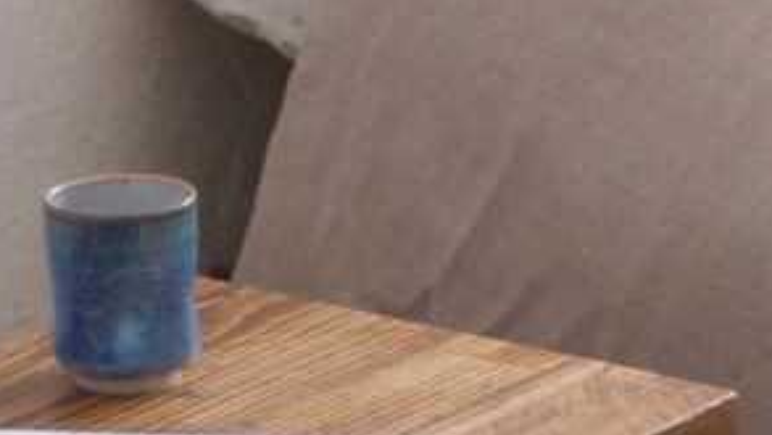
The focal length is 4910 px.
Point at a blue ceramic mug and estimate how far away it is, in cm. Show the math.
Location: (125, 278)
Endpoints: (122, 177), (125, 391)
Size in pixels = √((125 − 122)² + (391 − 177)²) = 214 px
Physical size ≈ 8.4 cm
Depth = focal length × physical size ÷ size in pixels = 4910 × 8.4 ÷ 214 = 192.7 cm
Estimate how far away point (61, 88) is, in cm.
242.9
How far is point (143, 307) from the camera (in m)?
1.951
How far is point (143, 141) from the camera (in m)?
2.490
